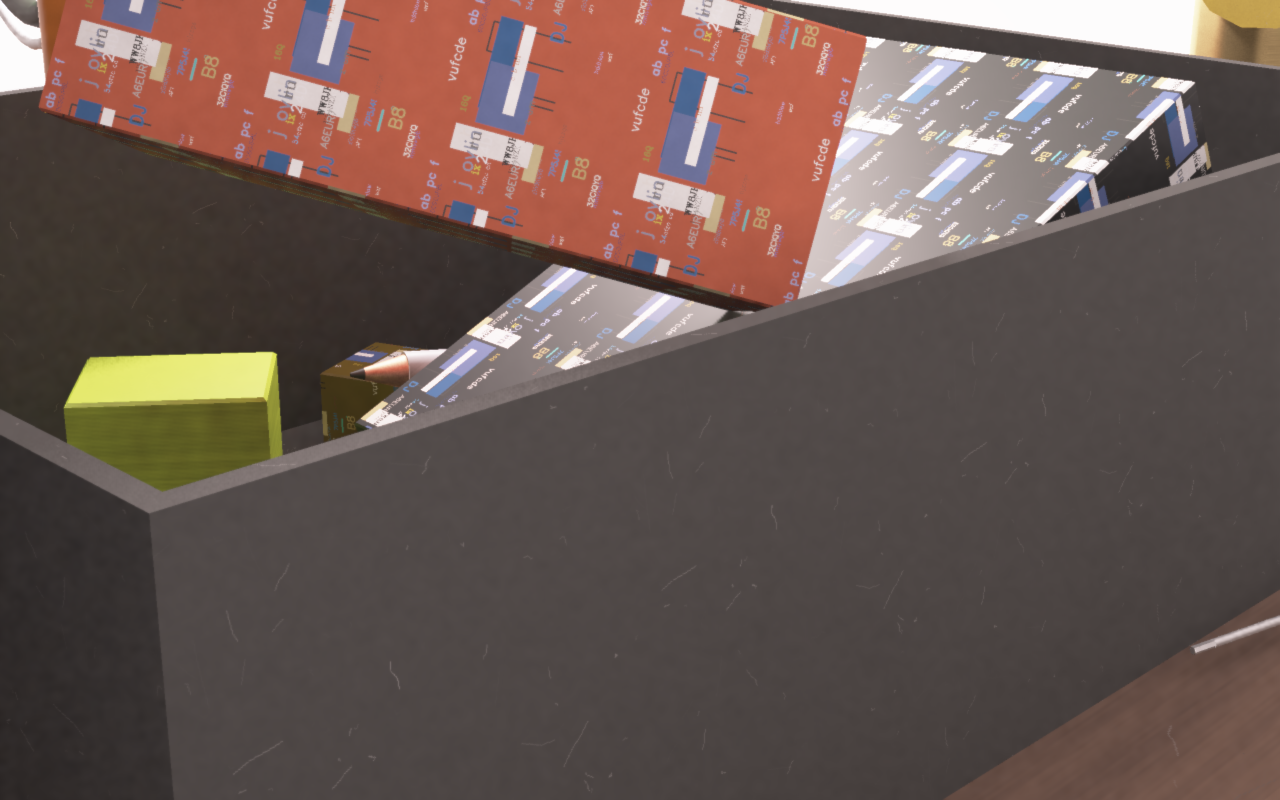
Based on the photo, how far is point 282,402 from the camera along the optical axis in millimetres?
851

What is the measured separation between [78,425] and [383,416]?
11.1 cm

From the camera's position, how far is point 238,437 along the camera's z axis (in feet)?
2.247

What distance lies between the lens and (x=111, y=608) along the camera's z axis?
36.3 centimetres

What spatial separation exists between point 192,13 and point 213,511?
213 mm

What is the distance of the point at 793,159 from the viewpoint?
533 mm

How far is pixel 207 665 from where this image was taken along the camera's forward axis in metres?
0.361

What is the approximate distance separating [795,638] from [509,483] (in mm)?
122

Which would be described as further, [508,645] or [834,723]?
[834,723]

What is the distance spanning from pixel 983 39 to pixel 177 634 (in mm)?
635

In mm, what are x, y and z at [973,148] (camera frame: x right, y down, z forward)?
(128, -96, 725)

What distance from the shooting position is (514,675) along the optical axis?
423 millimetres

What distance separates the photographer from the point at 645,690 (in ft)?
1.501

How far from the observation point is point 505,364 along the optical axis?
2.346 ft

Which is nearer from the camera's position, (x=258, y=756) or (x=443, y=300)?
(x=258, y=756)

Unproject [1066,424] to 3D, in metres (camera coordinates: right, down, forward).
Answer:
(0.128, 0.007, 0.570)

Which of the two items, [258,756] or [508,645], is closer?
[258,756]
